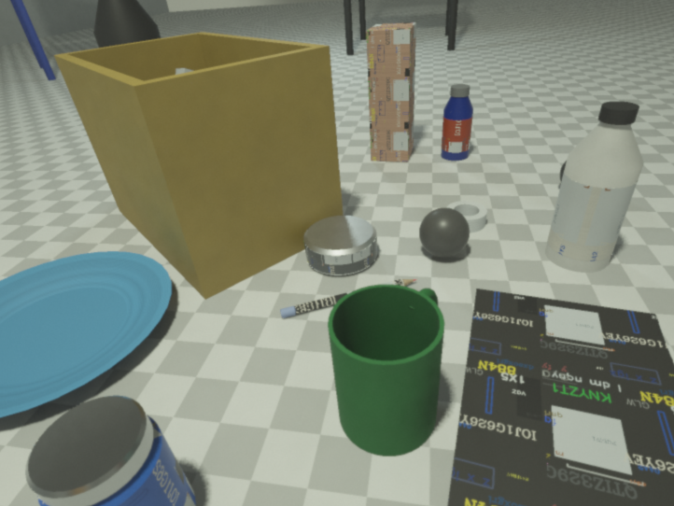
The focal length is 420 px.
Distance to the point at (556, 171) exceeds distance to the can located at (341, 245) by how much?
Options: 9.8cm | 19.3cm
19.3cm
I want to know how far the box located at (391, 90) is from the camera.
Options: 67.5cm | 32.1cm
67.5cm
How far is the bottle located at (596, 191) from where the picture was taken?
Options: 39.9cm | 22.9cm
39.9cm
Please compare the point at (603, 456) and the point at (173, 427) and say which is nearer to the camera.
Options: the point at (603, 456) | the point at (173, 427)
the point at (603, 456)
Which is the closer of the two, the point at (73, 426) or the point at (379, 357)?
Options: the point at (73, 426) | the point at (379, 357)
the point at (73, 426)
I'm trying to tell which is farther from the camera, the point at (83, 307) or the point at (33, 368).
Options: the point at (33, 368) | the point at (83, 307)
the point at (83, 307)
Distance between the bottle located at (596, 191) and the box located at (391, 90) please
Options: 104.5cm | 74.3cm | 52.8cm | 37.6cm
37.6cm
